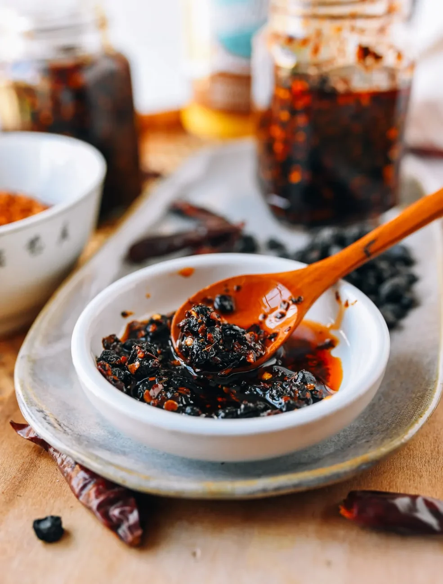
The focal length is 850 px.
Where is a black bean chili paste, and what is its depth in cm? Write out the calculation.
Pixel: (219, 354)
Opposite edges: (96, 360), (340, 373)
Apparent size = √((340 − 96)² + (373 − 360)²) = 244 px
True size ≈ 8.1 cm
Distance = focal length × true size ÷ apparent size = 850 × 8.1 ÷ 244 = 28.2 cm
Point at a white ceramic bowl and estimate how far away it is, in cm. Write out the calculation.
Pixel: (212, 431)
Opposite edges: (72, 349), (380, 379)
Apparent size = √((380 − 72)² + (379 − 349)²) = 309 px
True size ≈ 9.5 cm
Distance = focal length × true size ÷ apparent size = 850 × 9.5 ÷ 309 = 26.1 cm
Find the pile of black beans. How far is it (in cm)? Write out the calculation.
Pixel: (368, 278)
Opposite edges: (243, 236), (415, 295)
Apparent size = √((415 − 243)² + (295 − 236)²) = 182 px
True size ≈ 7.5 cm
Distance = focal length × true size ÷ apparent size = 850 × 7.5 ÷ 182 = 35.0 cm
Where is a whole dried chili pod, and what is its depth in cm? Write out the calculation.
Pixel: (95, 491)
Opposite edges: (11, 421), (141, 534)
Apparent size = √((141 − 11)² + (534 − 421)²) = 172 px
True size ≈ 5.2 cm
Distance = focal length × true size ÷ apparent size = 850 × 5.2 ÷ 172 = 25.7 cm
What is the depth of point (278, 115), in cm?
39.1
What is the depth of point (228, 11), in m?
0.47
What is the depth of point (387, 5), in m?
0.37
